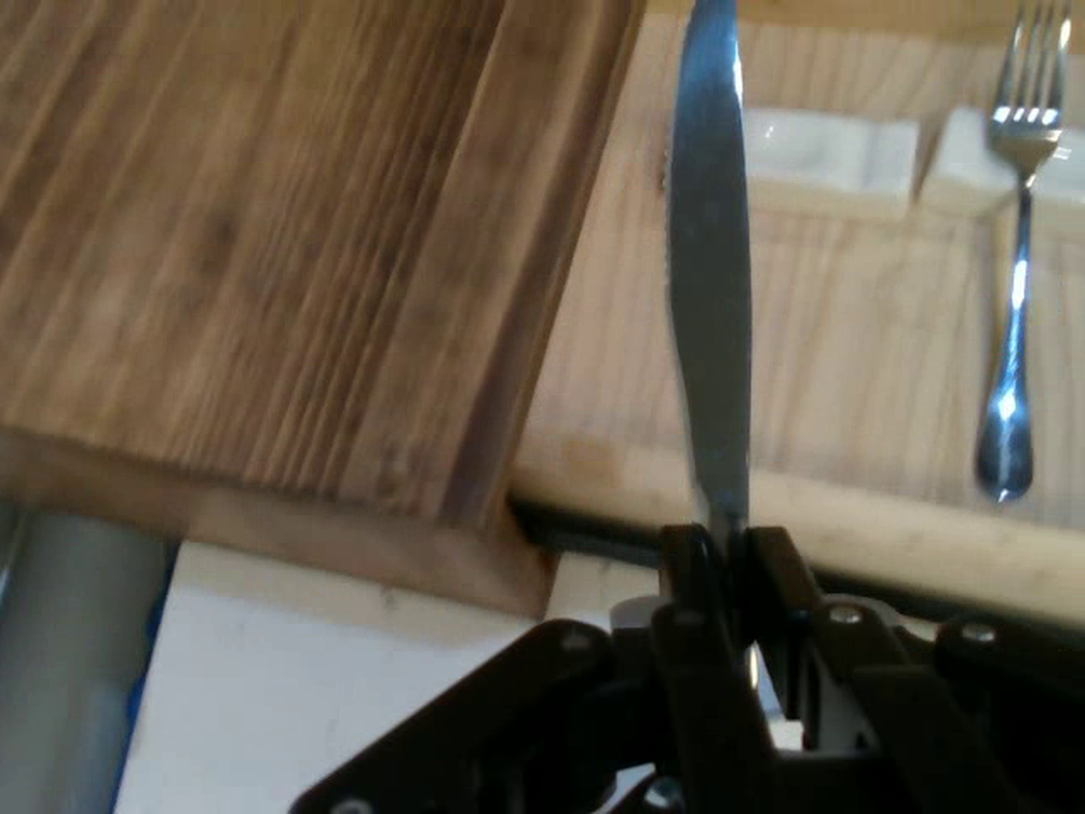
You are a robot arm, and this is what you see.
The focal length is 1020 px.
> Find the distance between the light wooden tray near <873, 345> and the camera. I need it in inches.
17.0
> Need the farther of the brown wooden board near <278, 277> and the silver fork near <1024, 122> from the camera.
silver fork
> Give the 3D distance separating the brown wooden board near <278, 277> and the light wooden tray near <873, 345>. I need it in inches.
9.6
